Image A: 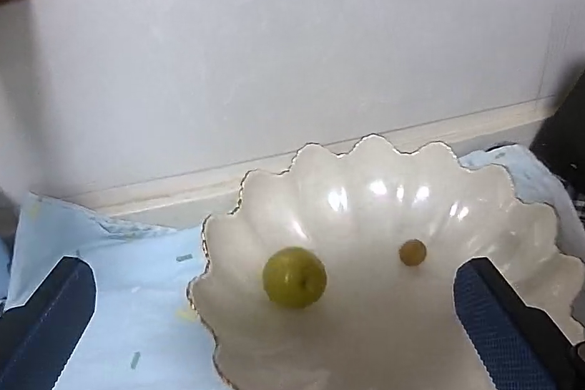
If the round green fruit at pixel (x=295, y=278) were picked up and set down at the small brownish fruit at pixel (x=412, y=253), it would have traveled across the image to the right.
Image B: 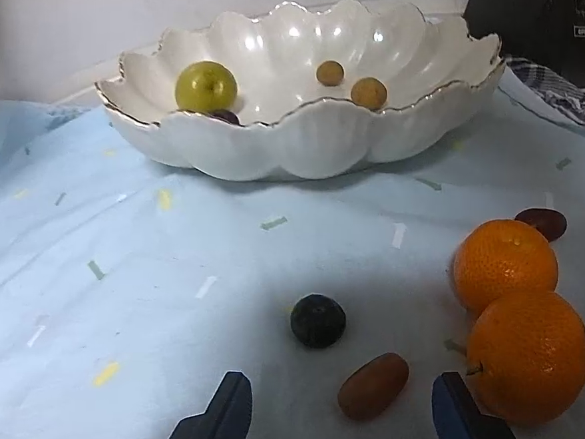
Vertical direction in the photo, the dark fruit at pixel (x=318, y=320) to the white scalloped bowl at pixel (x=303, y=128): up.
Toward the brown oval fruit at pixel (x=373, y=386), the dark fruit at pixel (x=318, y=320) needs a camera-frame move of 2.0 cm to the right, 2.1 cm down and 2.1 cm back.
